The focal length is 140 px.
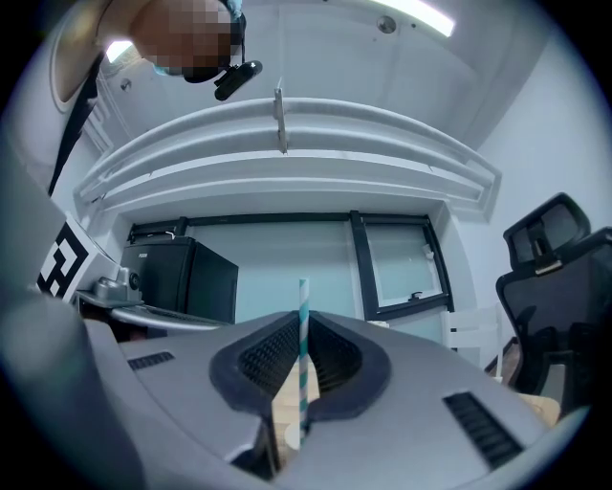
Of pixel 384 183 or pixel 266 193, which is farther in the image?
pixel 384 183

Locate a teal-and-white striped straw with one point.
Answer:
[302,296]

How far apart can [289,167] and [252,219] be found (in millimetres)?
545

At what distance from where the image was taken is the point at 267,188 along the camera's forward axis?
100.5cm

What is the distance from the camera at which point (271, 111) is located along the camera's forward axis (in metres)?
0.637

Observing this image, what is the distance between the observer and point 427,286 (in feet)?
3.596

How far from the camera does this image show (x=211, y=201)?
1.016 metres

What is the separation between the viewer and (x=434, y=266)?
115.9 cm

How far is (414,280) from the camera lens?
1.115 metres

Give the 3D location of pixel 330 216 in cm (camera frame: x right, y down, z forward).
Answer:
(20.9, -23.2, 128.4)

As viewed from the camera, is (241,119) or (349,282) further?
(349,282)

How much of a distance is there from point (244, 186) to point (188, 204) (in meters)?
0.541

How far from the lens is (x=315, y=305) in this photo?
3.368 feet

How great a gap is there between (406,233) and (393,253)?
303 mm

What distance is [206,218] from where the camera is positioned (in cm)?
120.4

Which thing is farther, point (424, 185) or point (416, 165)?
point (424, 185)

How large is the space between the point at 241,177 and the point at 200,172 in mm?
376

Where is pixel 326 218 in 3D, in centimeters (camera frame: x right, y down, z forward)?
(17.3, -21.4, 128.2)
